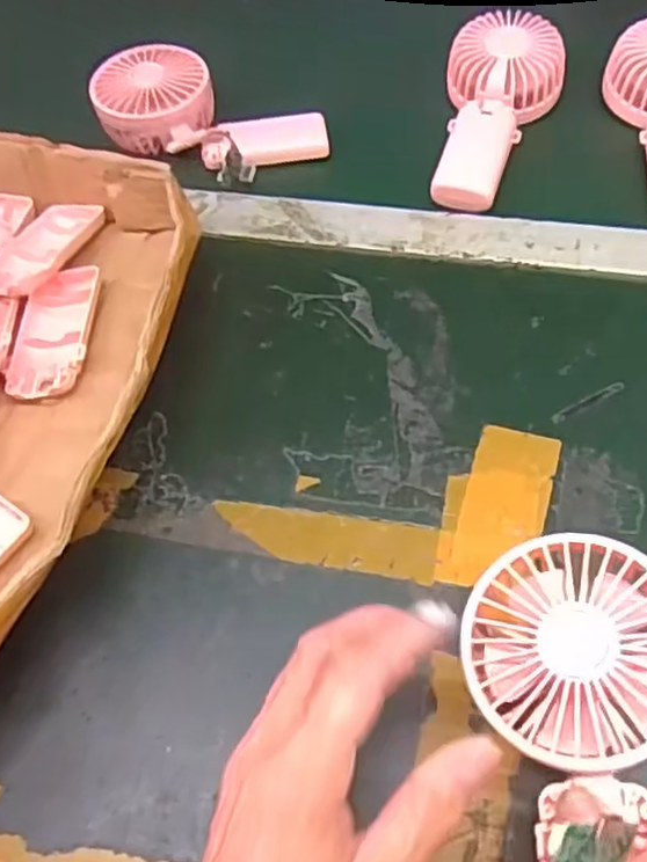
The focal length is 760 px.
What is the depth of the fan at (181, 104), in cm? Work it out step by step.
Edge pixels: (90, 78), (329, 155)
Physical span ≈ 18.6 cm
Span in the image = √((329 − 90)² + (155 − 78)²) = 251 px
Distance = focal length × physical span / span in the image = 760 × 18.6 / 251 = 56.3 cm
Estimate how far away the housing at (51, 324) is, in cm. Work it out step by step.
Edge pixels: (73, 268), (34, 400)
Physical span ≈ 8.5 cm
Span in the image = √((73 − 34)² + (400 − 268)²) = 138 px
Distance = focal length × physical span / span in the image = 760 × 8.5 / 138 = 46.8 cm
